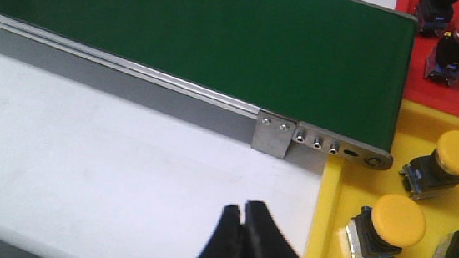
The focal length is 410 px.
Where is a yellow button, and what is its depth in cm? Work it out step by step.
Pixel: (397, 218)
Edge pixels: (371, 220), (424, 220)
Size in the image = 424 - 371 = 53 px
Actual size: about 3.7 cm
Depth = focal length * actual size / size in the image = 410 * 3.7 / 53 = 28.6 cm
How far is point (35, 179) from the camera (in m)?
0.362
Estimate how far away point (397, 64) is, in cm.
36.9
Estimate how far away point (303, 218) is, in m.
0.366
